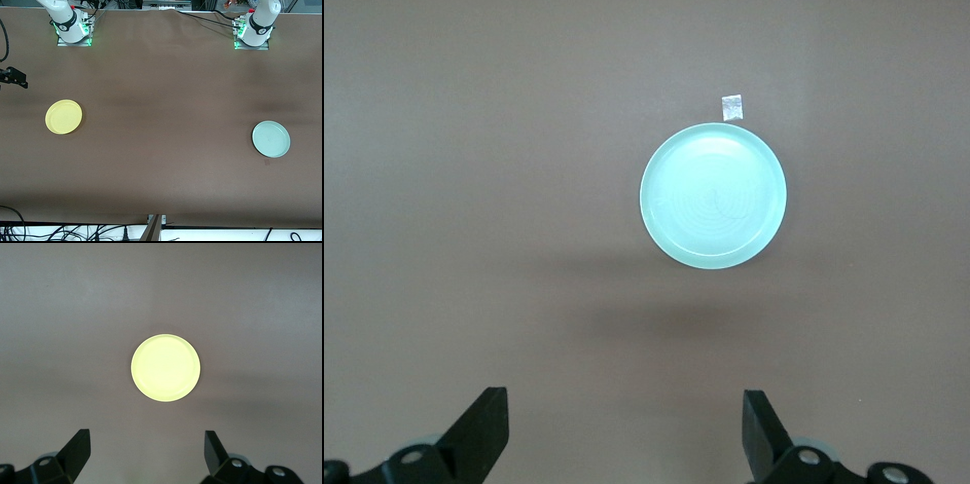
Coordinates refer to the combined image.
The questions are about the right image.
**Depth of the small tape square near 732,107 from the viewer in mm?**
496

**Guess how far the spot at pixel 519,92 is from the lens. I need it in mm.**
513

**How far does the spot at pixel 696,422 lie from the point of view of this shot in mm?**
590

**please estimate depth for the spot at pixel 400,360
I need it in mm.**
611

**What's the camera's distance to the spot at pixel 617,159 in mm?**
522

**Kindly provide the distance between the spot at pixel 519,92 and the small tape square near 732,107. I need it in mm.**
270

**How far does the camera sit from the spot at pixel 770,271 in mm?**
535

